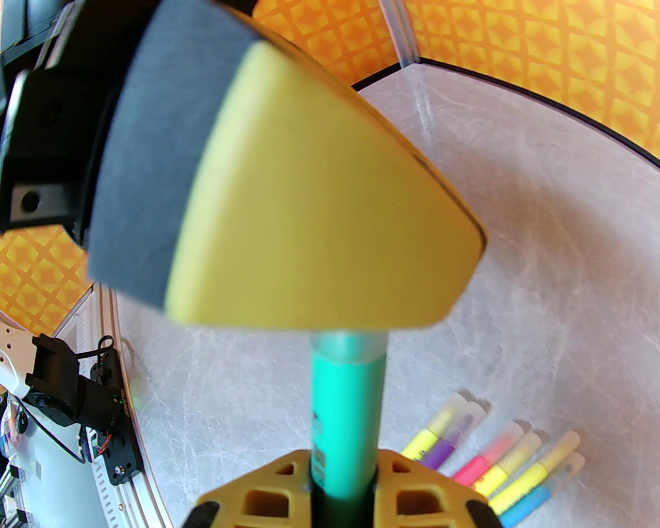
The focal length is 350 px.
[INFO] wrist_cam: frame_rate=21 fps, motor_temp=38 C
distance the teal pen at column 347, row 413 and the spot at pixel column 499, row 82
Measure in inches. A rough figure will do. Just the number.
24
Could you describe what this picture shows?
A yellow gripper holds a teal marker upright above a grey marbled surface, with several colourful markers lying nearby and orange patterned panels behind.
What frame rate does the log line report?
The log line reports a frame rate of 21 fps.
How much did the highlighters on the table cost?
Can't tell from the photo.
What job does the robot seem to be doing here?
Picking up or moving markers.
